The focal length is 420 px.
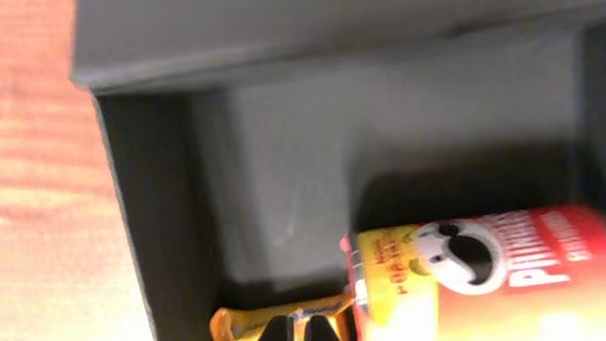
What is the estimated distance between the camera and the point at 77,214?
9.12 inches

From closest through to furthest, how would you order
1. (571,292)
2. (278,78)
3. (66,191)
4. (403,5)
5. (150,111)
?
1. (403,5)
2. (571,292)
3. (150,111)
4. (278,78)
5. (66,191)

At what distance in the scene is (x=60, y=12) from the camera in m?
0.212

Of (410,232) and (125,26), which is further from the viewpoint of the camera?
(410,232)

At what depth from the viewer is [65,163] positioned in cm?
22.6

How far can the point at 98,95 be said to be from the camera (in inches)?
5.82

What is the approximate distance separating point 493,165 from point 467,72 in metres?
0.047

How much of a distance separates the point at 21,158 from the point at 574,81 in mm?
283

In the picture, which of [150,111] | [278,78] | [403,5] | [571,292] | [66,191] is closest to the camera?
[403,5]

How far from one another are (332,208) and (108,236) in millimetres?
126

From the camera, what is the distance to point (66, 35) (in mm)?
214

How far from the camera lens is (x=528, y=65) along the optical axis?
0.651 feet

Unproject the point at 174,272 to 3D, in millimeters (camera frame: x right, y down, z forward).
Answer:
(-56, 45, 182)

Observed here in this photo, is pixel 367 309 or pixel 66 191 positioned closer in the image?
pixel 367 309

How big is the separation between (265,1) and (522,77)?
0.431 ft

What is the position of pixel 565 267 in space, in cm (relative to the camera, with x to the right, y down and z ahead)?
(9.8, 3.6, 15.8)

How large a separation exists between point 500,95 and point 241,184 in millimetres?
133

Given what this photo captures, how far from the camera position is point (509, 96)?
0.661ft

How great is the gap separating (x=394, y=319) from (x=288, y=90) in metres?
0.116

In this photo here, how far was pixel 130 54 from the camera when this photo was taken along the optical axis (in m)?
0.138

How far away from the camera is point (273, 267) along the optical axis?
0.744 ft

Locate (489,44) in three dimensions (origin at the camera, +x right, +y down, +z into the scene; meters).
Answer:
(0.086, -0.058, 0.198)
